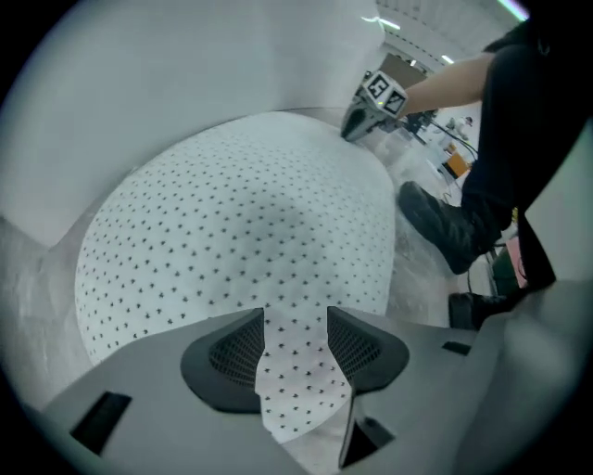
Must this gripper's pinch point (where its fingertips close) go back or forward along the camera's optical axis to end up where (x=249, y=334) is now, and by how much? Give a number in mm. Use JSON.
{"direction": "back", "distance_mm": 39}

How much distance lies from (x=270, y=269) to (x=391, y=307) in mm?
160

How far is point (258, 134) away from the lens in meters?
0.228

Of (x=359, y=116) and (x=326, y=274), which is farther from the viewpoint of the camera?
(x=359, y=116)

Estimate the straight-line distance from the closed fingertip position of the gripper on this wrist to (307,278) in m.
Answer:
0.029

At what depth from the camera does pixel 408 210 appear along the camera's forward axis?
0.798ft

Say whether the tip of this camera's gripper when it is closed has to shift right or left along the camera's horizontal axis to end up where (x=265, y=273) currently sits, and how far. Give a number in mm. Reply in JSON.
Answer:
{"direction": "left", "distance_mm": 37}

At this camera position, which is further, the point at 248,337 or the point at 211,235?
the point at 211,235

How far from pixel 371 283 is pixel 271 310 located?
4.76 inches

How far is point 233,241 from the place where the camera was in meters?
0.132

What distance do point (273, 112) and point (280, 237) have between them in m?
0.364

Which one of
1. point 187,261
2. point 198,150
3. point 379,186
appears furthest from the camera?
point 379,186

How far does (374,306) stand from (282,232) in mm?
139

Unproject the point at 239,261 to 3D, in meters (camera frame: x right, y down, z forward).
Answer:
(-0.053, 0.022, 0.125)

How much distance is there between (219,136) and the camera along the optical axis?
19.6 centimetres

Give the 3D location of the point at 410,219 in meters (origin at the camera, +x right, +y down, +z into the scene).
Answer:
(0.238, -0.039, 0.244)

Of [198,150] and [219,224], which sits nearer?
[219,224]

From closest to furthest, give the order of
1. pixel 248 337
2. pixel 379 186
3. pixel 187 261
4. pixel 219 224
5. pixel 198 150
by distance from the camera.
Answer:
1. pixel 248 337
2. pixel 187 261
3. pixel 219 224
4. pixel 198 150
5. pixel 379 186

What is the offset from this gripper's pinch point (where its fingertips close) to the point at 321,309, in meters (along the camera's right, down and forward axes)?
(0.016, 0.015, 0.016)

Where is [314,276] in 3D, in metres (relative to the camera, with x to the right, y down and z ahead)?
(0.018, 0.038, 0.139)

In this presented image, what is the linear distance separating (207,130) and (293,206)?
0.230 metres

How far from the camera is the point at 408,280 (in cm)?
17.8

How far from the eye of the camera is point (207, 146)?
0.590 feet

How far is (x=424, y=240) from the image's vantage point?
0.244 metres

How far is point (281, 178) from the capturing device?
0.187 m

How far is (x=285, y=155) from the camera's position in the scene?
0.712 feet

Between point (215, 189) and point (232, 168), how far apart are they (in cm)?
4.5
